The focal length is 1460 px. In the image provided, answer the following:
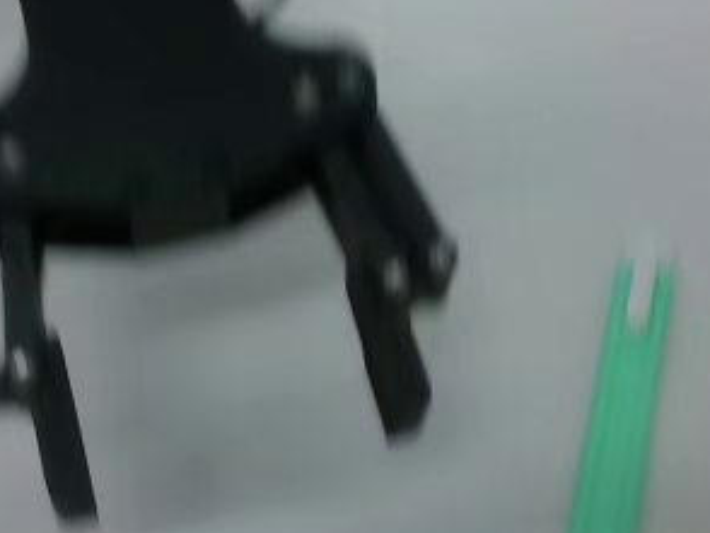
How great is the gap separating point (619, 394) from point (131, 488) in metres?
0.124

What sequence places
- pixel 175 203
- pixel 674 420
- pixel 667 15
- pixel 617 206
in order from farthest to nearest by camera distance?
pixel 667 15
pixel 617 206
pixel 674 420
pixel 175 203

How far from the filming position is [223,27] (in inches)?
11.70

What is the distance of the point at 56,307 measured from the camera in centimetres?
41.9

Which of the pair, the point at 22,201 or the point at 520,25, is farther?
the point at 520,25

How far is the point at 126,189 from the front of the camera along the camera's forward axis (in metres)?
0.281

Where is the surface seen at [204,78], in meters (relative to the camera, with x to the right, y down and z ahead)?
(-0.030, -0.038, 0.292)

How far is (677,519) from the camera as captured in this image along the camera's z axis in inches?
13.47

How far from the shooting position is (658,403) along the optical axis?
362 millimetres

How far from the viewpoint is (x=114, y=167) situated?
0.926ft

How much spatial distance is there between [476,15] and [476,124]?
5.8cm

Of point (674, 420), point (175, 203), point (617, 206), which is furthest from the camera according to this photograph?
point (617, 206)

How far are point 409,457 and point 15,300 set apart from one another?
0.122 metres

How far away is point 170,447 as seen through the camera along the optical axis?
0.377 meters

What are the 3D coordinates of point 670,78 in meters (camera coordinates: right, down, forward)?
(0.099, -0.059, 0.461)

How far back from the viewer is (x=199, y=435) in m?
0.378

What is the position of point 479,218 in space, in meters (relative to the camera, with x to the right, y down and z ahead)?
(0.036, -0.014, 0.424)

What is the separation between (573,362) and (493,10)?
0.534 ft

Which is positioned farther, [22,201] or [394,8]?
[394,8]

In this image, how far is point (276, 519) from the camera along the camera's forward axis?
14.01 inches

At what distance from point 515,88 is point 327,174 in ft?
0.597

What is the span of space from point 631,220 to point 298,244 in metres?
0.096
